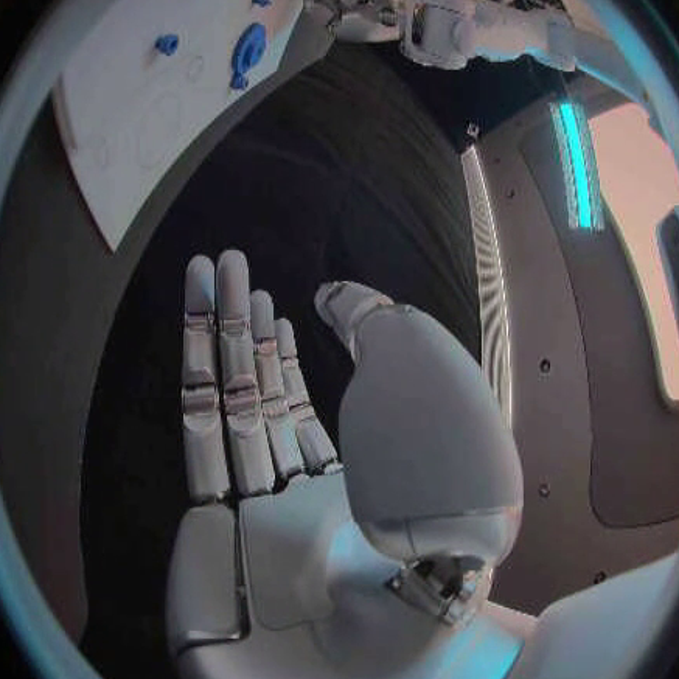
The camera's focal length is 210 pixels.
The range from the camera to the point at (473, 160) is 2.31 m.
The straight-line distance between the point at (482, 188) and the point at (515, 264) is 1.10 m.
From the lens, the point at (515, 264) is about 1.66 m away.
In camera coordinates, the point at (482, 188) has a depth of 2.13 m.
The z-distance from the camera to the point at (525, 370) is 1.37 m.
